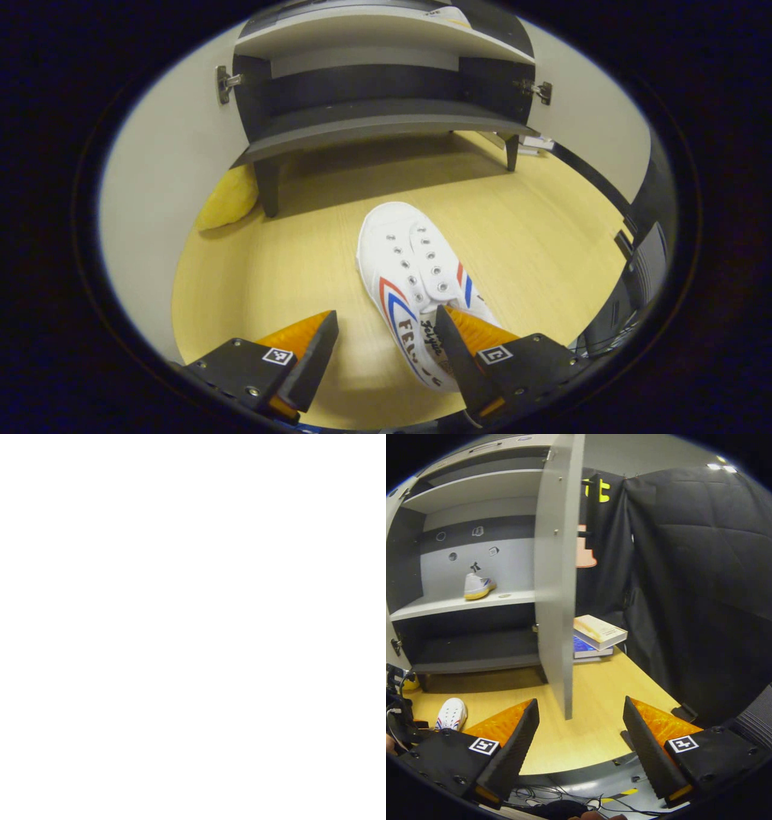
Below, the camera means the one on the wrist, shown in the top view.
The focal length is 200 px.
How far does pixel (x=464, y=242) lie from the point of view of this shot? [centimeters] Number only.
22.1

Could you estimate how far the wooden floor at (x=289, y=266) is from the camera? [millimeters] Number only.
206

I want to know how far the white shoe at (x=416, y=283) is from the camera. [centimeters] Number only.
14.7

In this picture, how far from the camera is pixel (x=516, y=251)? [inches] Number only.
8.0

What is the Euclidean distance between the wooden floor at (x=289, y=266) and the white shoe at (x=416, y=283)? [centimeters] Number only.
15.3

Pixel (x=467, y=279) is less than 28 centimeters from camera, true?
yes

